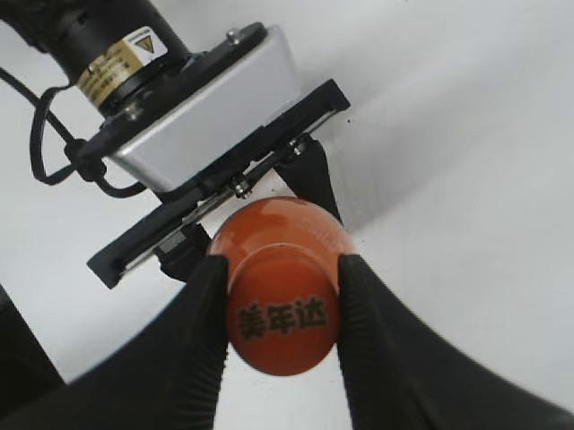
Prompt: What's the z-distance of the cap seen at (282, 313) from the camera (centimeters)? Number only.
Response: 11.2

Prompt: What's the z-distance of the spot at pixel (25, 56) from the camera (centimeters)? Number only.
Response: 35.6

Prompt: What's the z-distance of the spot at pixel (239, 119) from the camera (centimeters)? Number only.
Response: 16.2

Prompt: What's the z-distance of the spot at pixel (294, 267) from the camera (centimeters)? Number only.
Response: 11.4

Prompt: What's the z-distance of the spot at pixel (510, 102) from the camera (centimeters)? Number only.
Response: 34.8

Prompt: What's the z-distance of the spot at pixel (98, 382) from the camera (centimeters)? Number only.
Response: 6.6

